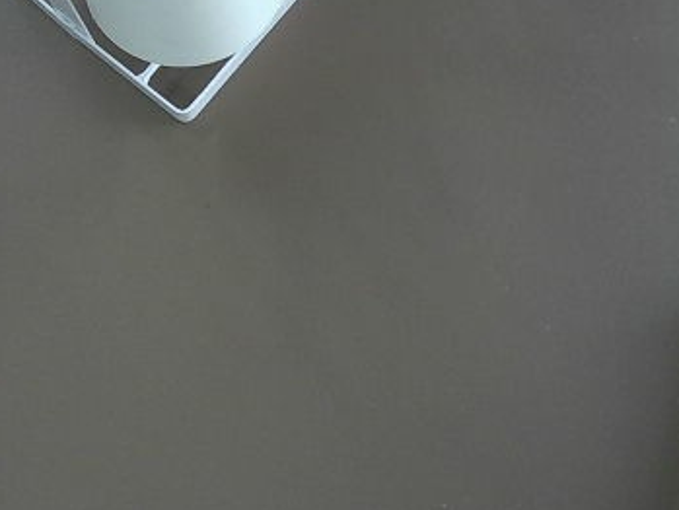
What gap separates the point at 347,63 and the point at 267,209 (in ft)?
0.26

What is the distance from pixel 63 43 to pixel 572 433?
11.29 inches

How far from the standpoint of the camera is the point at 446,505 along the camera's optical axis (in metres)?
0.39

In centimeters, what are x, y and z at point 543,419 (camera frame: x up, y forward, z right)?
(-7.0, 39.9, 8.7)

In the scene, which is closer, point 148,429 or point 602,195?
point 148,429

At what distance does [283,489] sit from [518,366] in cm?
11.4

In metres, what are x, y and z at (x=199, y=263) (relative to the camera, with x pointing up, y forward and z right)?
(-0.004, 0.400, -0.062)

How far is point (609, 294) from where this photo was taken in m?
0.41

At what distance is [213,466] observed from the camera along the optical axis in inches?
15.29

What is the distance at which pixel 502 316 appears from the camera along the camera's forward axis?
1.327 feet

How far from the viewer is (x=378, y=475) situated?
0.39m

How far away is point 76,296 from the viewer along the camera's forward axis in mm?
395

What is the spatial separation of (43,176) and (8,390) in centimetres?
9.5

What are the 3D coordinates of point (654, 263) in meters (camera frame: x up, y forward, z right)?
(-0.004, 0.411, 0.140)

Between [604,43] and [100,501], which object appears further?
[604,43]

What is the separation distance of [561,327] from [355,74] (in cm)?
14.6

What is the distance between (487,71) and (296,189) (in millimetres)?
105

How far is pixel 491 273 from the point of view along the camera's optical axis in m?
0.41

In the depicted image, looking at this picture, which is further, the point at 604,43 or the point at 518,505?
the point at 604,43

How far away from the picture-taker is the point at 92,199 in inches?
15.78

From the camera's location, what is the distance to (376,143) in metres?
0.41
